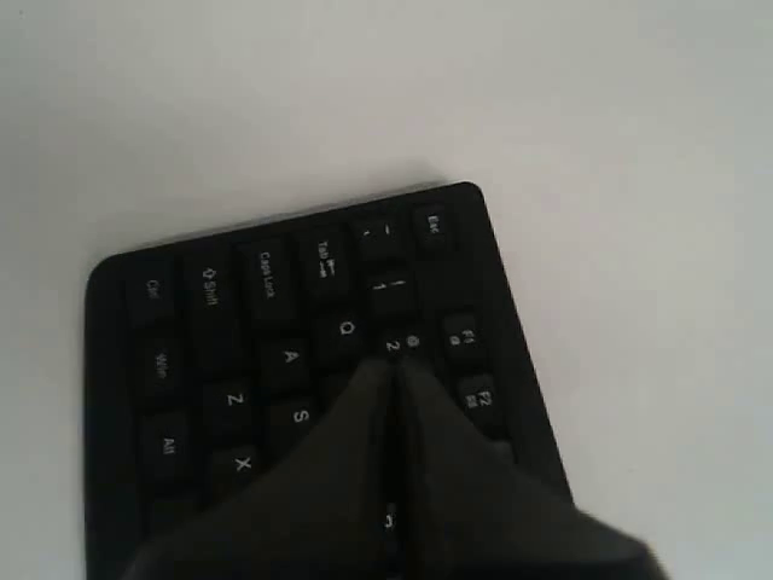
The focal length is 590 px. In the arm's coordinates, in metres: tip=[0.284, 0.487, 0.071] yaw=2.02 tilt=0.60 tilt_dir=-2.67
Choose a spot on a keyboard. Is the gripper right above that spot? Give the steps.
Keyboard: at (230, 337)
Where the gripper would land: (388, 426)
Offset right in the picture: about -0.050 m
Offset up in the picture: about 0.026 m
Picture right, in the arm's axes = (cos(yaw), sin(yaw)) = (cos(2.02), sin(2.02)) = (-0.434, 0.901)
Picture up, in the arm's axes = (-sin(yaw), cos(yaw)) = (-0.901, -0.434)
Move = offset right * picture right + offset up * picture up = -0.050 * (-0.434, 0.901) + 0.026 * (-0.901, -0.434) = (-0.002, -0.056) m
New position = tip + move = (0.284, 0.487) + (-0.002, -0.056) = (0.282, 0.431) m
Length of the move = sqrt((-0.002)^2 + (-0.056)^2) = 0.056 m
Lined up (within 0.02 m)? 0.056 >= 0.02, so no
